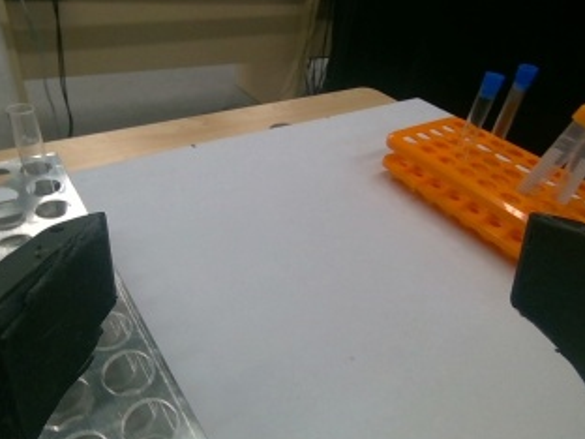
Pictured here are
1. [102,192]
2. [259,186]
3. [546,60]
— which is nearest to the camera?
[102,192]

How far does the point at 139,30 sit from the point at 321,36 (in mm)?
802

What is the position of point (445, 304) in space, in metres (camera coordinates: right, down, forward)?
(0.116, 0.065, 0.317)

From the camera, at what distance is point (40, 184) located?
235 millimetres

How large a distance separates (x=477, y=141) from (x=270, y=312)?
0.992ft

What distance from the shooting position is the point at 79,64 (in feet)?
4.519

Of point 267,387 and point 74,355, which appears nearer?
point 74,355

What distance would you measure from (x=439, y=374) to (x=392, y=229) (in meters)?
0.145

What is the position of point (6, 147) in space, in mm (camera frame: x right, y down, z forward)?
(-1142, -289, 1553)

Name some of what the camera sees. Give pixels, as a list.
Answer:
- clear tube (25, 136)

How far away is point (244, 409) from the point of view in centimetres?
22.7

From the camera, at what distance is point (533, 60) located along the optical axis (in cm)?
104.5

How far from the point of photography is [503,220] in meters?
0.354

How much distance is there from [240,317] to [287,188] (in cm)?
16.6

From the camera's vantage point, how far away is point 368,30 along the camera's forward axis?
141.4cm

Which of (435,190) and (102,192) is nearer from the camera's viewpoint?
(102,192)

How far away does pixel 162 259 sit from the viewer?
0.303 metres

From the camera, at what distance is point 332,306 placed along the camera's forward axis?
297mm
